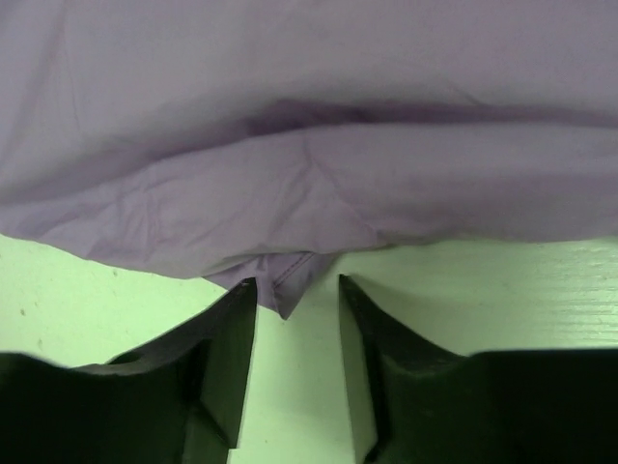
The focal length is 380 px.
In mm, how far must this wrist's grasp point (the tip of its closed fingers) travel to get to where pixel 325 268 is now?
18

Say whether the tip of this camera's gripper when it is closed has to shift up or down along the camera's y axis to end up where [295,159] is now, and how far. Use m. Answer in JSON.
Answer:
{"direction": "up", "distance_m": 0.044}

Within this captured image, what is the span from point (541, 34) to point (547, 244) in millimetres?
65

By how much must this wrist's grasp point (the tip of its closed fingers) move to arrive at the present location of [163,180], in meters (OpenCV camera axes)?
(-0.054, -0.041, 0.004)

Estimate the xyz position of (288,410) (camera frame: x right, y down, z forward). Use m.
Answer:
(-0.011, 0.089, 0.192)

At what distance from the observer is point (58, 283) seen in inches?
10.28

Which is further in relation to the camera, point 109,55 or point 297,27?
point 109,55

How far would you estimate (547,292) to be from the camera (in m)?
0.125

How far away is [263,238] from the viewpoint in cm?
13.3

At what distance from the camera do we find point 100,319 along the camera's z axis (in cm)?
24.8

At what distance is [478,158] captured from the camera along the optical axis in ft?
0.340

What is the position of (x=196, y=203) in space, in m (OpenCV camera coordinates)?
(-0.043, -0.012, 0.145)

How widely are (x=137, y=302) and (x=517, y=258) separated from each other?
0.201 m

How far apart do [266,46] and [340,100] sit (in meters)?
0.024

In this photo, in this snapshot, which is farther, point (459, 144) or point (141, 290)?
point (141, 290)

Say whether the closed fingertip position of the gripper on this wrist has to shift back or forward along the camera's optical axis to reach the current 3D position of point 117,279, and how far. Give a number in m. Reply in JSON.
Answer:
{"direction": "forward", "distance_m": 0.080}

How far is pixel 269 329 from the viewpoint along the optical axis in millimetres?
184

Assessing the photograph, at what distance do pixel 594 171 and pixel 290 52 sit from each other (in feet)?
0.280

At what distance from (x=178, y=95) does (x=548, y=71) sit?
0.097 metres

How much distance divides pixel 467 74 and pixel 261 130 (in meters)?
0.064

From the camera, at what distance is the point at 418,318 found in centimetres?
14.8

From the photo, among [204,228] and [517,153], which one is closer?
[517,153]

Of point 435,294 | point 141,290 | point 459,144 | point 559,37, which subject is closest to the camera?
point 559,37

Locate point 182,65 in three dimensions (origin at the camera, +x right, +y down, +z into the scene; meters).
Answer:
(-0.038, -0.049, 0.110)

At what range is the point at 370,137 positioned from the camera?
11.5 cm

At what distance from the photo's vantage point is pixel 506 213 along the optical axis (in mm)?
109

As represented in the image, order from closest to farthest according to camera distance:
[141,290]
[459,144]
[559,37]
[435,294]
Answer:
[559,37]
[459,144]
[435,294]
[141,290]
